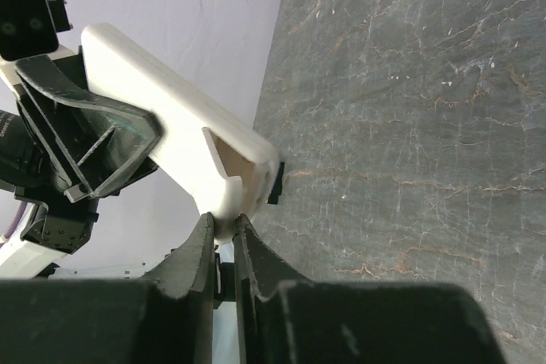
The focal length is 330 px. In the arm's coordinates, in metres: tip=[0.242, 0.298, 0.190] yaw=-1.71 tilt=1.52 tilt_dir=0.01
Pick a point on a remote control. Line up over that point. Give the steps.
Remote control: at (159, 113)
Where the gripper would land: (507, 257)
Offset right in the picture ≈ 0.005 m (as if seen from straight overhead; perspective puts the point's pixel left of the landing spot)
Offset up in the picture ≈ 0.048 m
Picture right, in the arm's axes = (cos(yaw), sin(yaw)) = (cos(-1.71), sin(-1.71)) = (-0.139, -0.990)
Picture up, in the arm's axes = (-sin(yaw), cos(yaw)) = (0.990, -0.139)
Move = offset right · picture right + offset up · picture up = 0.005 · (-0.139, -0.990) + 0.048 · (0.990, -0.139) = (0.047, -0.012) m
Goal = tip + move = (0.242, 0.298) + (0.047, -0.012) = (0.289, 0.286) m
Length of the move = √(0.047² + (-0.012)²) = 0.049 m
Lined up before moving (within 0.02 m)? 0.049 ≥ 0.02, so no
